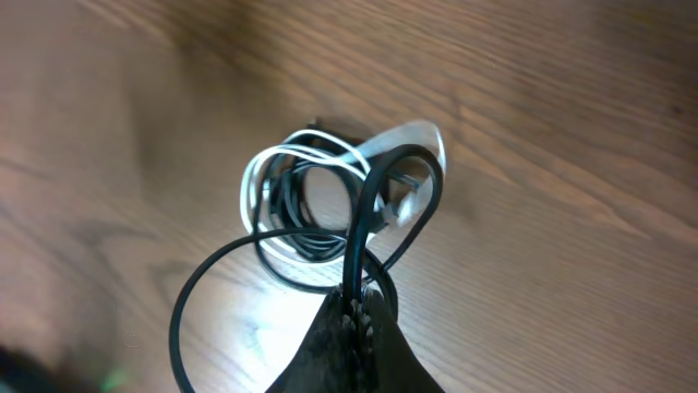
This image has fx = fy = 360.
Depth-wise, pixel (410, 158) or pixel (19, 162): which comes first?
pixel (410, 158)
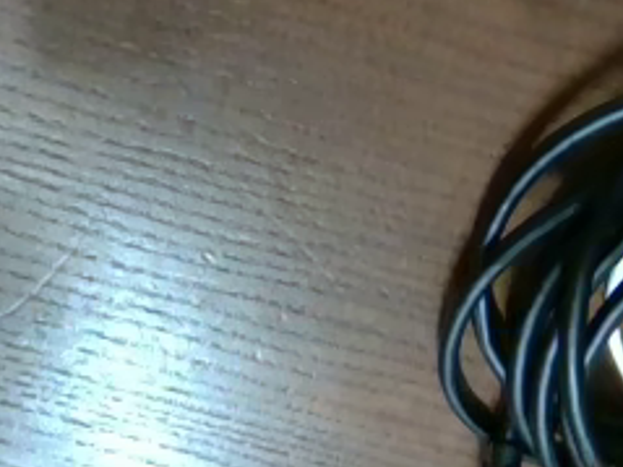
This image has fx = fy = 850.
Depth-wise, pixel (316, 379) or pixel (217, 103): which comes first?
pixel (217, 103)
